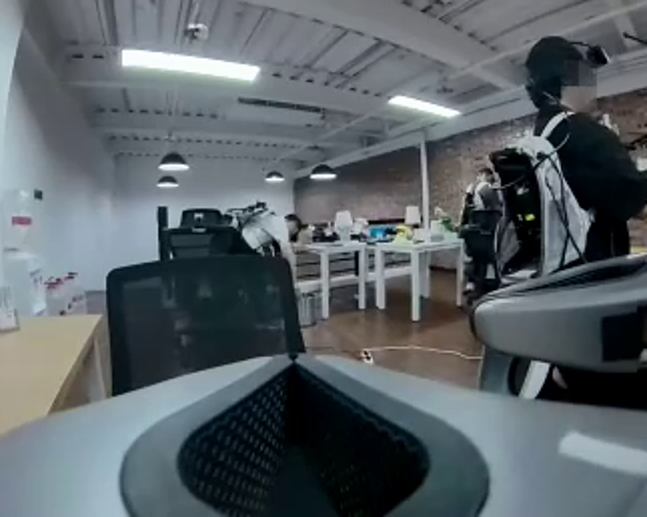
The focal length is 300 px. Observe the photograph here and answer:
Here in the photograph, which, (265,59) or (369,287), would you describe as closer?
(265,59)

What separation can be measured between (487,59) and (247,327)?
383.7 centimetres

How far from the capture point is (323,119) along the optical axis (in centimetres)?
459.5

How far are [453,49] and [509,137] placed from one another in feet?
7.12

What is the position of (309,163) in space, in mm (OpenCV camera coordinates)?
(-240, -1749, 5364)

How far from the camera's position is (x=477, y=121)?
4.40 meters

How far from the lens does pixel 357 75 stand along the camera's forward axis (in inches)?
146.28

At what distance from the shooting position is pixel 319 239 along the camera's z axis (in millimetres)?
3536

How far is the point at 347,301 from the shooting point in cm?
379.4

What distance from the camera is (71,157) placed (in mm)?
2913

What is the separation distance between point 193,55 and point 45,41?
4.810ft

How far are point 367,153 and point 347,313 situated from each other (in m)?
3.22

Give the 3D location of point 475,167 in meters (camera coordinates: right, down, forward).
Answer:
(2.525, -1.425, 4.612)

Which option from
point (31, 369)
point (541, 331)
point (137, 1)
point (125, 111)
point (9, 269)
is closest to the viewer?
point (541, 331)

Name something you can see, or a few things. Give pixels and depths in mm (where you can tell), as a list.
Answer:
- person (575, 159)
- chair (203, 321): 730 mm

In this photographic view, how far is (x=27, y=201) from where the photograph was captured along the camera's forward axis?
1.56 meters

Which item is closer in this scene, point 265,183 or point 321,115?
point 321,115

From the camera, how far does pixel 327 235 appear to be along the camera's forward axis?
11.613 ft
